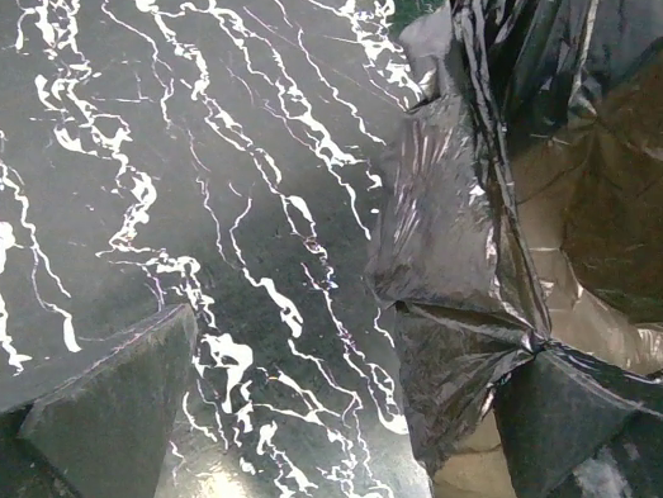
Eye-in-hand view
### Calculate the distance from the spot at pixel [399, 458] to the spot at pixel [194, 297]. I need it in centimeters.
19.5

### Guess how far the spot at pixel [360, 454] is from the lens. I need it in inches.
14.1

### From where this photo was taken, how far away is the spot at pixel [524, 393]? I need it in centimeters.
11.1

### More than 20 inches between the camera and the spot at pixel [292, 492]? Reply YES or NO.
NO

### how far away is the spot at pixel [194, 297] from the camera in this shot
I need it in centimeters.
37.8

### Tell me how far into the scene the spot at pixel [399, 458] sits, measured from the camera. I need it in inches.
14.2

